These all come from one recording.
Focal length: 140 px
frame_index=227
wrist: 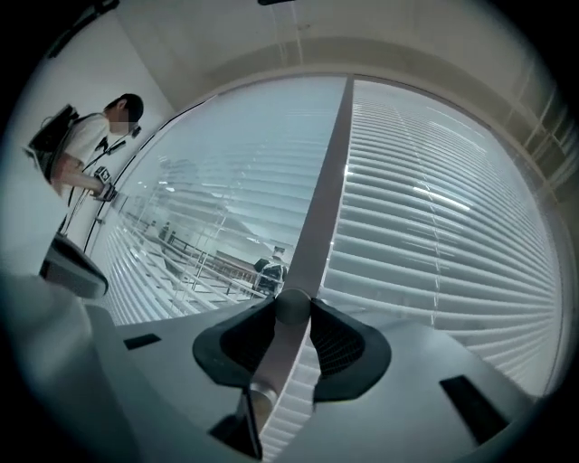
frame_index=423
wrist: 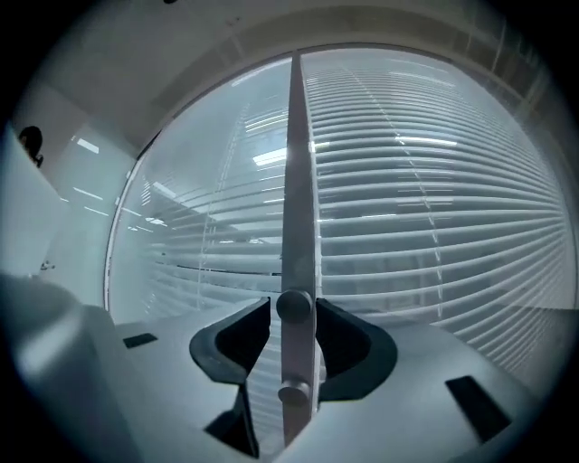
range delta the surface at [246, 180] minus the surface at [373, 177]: 69 mm
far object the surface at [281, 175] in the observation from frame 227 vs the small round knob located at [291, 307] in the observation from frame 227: the surface at [281, 175] in the observation from frame 227
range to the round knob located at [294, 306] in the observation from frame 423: 105 mm
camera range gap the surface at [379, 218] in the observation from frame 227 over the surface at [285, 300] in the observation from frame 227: 39 mm
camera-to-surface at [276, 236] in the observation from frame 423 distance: 179 mm
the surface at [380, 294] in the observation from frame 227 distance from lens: 117 mm
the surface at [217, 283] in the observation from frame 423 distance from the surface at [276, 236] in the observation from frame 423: 119 mm
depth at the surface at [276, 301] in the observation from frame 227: 108 mm
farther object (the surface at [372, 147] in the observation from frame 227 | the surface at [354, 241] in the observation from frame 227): the surface at [372, 147] in the observation from frame 227
